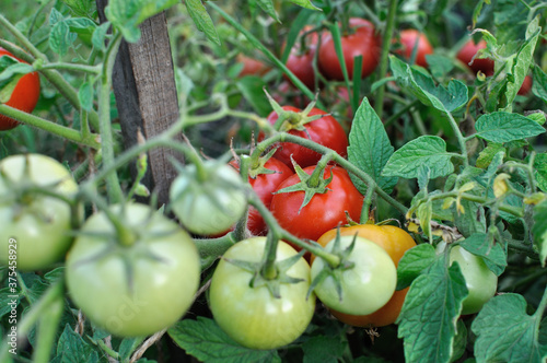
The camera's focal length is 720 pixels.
Depth comparison of the small green leaflet located at (370, 148) and the green stem located at (105, 120): the farther is the small green leaflet.
The scene depth at the red tomato located at (318, 205) is 49.0cm.
For the small green leaflet located at (370, 148), the width is 3.1cm.
The unripe green tomato located at (358, 279) is approximately 4.5cm in width.
The green tomato located at (132, 272) is approximately 6.1cm in width.
In reality, the orange ripening tomato located at (395, 253) is 6.4cm wide.
Of the green tomato located at (132, 272) and the orange ripening tomato located at (395, 253), the one farther from the camera is the orange ripening tomato.
